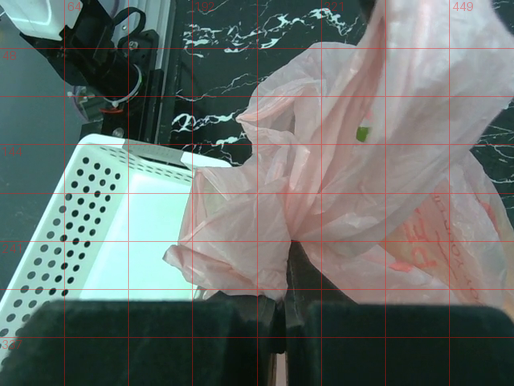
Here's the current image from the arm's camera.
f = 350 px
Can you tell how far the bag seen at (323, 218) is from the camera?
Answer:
The distance between the lens and the bag seen at (323, 218) is 11.9 centimetres.
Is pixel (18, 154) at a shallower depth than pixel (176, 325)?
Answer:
no
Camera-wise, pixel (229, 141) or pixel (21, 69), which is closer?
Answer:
Of pixel (229, 141) and pixel (21, 69), nearest the camera position is pixel (229, 141).
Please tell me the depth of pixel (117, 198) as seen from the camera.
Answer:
From the viewpoint of this photo, pixel (117, 198) is 45.5 centimetres away.
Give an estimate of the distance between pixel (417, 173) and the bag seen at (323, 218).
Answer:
The 3D distance between pixel (417, 173) and the bag seen at (323, 218) comes to 3.4 centimetres.
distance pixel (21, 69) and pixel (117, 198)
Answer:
Pixel (21, 69) and pixel (117, 198) are 38.2 centimetres apart.
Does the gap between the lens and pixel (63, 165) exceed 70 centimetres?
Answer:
no
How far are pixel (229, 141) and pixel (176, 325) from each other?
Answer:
The estimated distance from pixel (176, 325) to pixel (229, 141) is 40.4 centimetres.
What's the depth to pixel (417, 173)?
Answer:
Relative to the camera, pixel (417, 173) sits at a depth of 10.0 centimetres.
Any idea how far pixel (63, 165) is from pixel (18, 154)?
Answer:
The distance separating pixel (63, 165) and pixel (18, 154) is roughly 10.8 centimetres.
